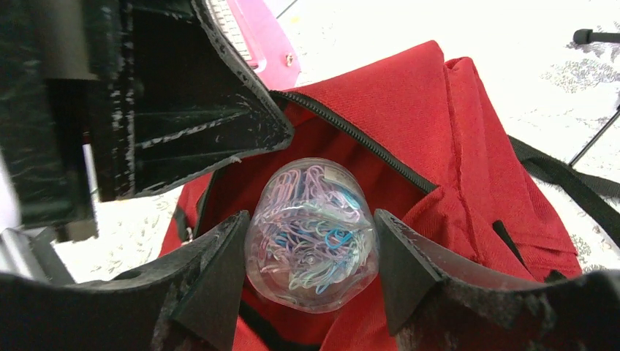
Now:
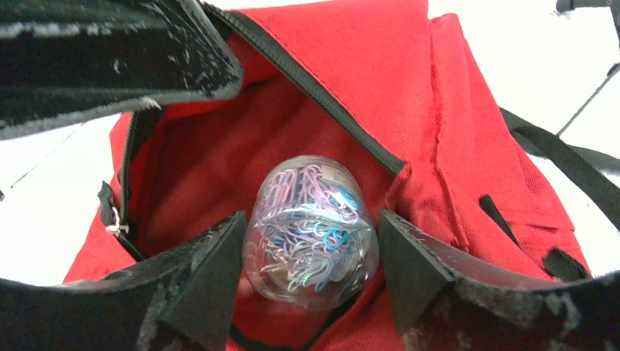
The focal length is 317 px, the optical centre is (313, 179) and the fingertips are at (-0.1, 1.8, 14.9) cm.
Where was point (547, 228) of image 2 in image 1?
[551, 250]
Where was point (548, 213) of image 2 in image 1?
[553, 237]
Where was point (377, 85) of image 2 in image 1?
[405, 127]
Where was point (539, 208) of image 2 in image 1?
[545, 232]
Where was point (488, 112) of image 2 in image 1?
[501, 147]
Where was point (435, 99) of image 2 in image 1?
[454, 136]
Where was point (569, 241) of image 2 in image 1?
[572, 264]
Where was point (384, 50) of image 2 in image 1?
[408, 98]
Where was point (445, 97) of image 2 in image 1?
[462, 134]
